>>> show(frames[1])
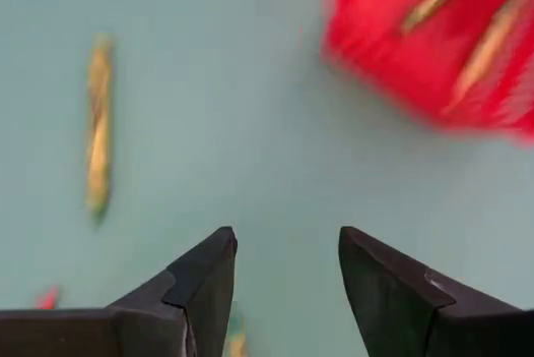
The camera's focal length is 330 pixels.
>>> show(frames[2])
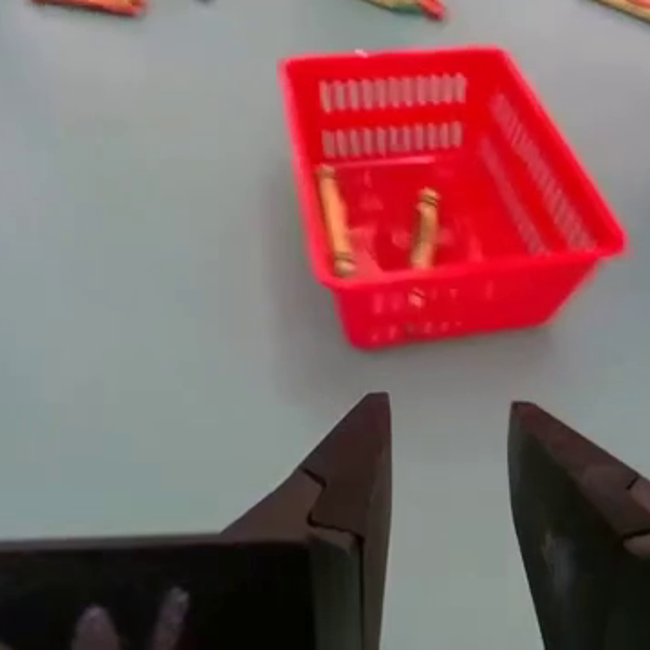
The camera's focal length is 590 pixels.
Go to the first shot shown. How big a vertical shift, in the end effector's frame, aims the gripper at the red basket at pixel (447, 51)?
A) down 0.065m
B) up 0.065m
B) up 0.065m
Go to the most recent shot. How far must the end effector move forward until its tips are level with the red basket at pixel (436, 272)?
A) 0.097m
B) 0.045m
A) 0.097m
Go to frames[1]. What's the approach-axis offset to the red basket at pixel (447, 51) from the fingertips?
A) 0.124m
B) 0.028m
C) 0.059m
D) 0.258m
A) 0.124m
